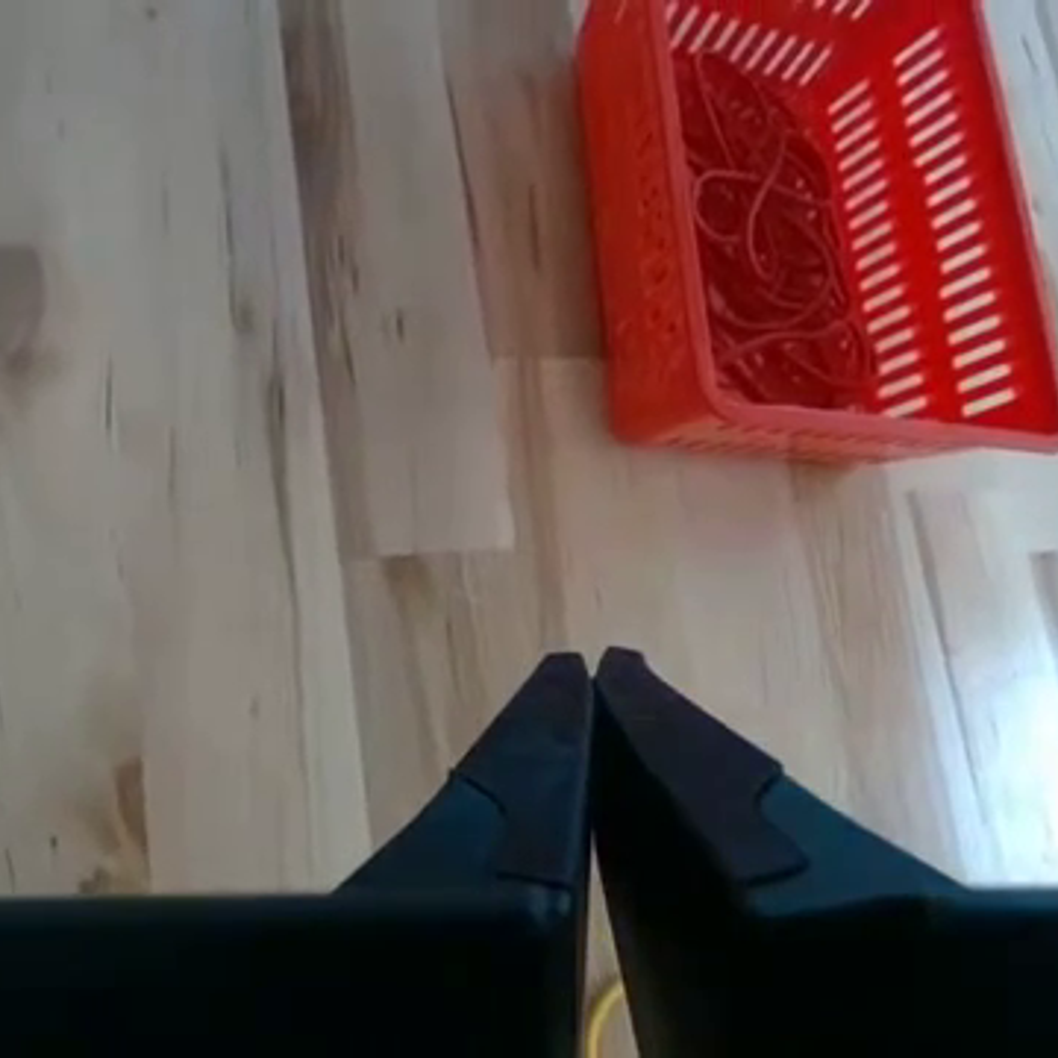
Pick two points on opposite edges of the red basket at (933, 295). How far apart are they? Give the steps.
Physical size ~ 11.5 cm
Opposite edges: (593, 239), (1027, 214)
Size in the image = sqrt((1027 - 593)**2 + (239 - 214)**2) = 435 px
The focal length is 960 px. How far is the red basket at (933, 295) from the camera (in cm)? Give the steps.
Depth = focal length * physical size / size in the image = 960 * 11.5 / 435 = 25.4 cm
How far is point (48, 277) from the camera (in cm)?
20.3
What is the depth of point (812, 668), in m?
0.259
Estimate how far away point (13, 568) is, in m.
0.187
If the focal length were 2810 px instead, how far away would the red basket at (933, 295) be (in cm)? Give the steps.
Depth = focal length * physical size / size in the image = 2810 * 11.5 / 435 = 74.3 cm
